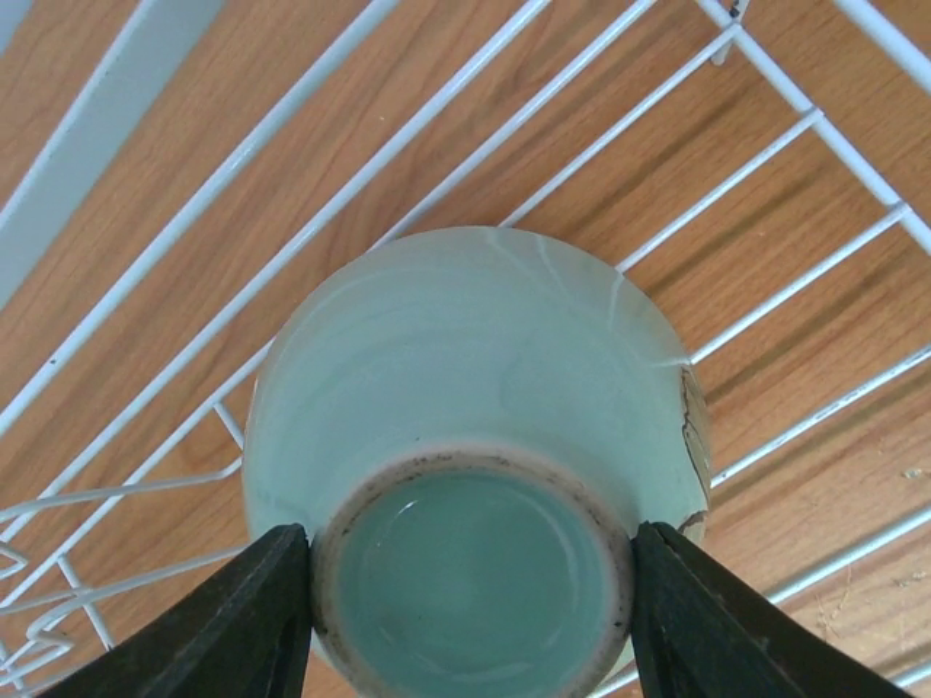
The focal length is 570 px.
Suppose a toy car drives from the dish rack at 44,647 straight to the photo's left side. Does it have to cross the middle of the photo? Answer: No.
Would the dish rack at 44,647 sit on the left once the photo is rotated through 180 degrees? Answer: No.
